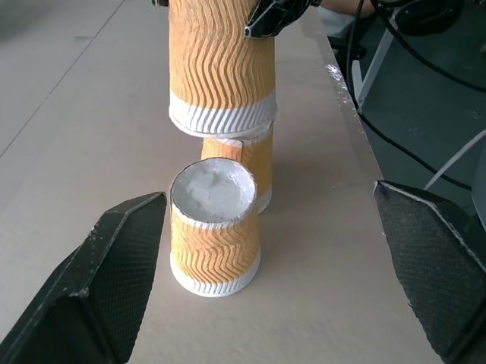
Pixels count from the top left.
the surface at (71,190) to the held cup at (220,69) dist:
0.19 meters
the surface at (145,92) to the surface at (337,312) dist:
0.33 meters
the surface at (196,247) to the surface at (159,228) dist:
0.09 meters
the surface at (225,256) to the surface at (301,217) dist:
0.10 meters
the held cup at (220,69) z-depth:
0.16 meters
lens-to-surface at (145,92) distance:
0.38 meters
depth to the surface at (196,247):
0.18 meters
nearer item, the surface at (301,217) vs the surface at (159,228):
the surface at (159,228)
